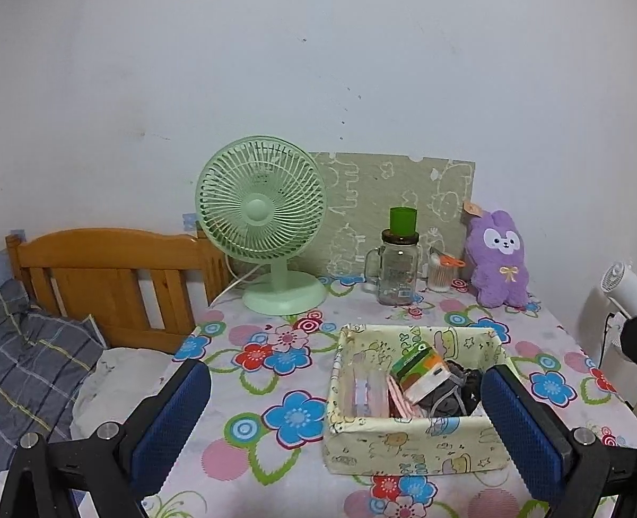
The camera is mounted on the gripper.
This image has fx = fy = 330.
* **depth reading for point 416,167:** 0.67 m
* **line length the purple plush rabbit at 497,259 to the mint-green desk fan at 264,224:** 0.46 m
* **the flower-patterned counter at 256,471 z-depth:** 0.29 m
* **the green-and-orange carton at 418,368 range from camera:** 0.33 m
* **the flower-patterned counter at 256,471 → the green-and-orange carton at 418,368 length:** 0.21 m
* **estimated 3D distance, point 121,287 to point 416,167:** 0.83 m
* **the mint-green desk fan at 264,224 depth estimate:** 0.50 m
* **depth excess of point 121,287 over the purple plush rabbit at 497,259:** 0.21 m
